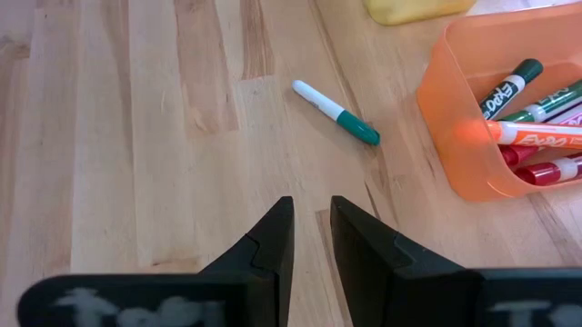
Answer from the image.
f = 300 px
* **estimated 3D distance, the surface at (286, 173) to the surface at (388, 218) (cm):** 8
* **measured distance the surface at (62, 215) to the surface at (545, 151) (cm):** 37
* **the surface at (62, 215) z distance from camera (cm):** 22
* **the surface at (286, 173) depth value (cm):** 23
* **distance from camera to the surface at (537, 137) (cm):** 21
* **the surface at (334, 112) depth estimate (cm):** 24
